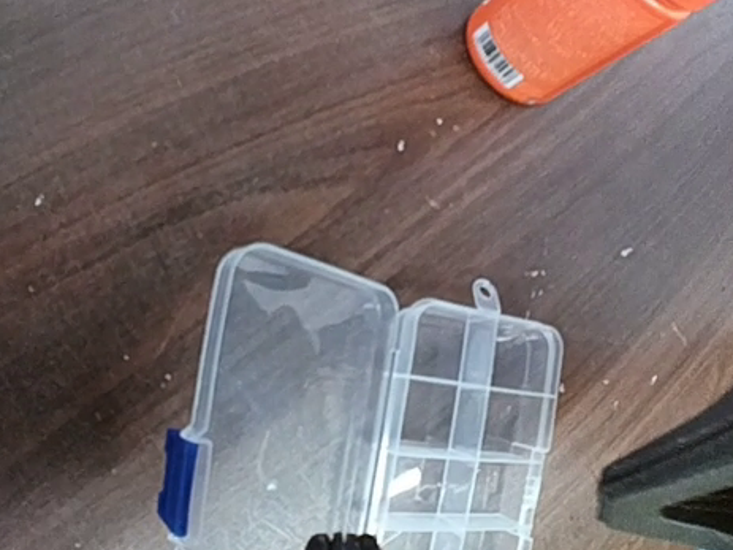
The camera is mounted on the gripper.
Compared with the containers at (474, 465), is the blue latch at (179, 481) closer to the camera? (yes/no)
yes
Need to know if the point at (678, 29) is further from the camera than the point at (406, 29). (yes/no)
yes
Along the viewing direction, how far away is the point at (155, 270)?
16.0 cm
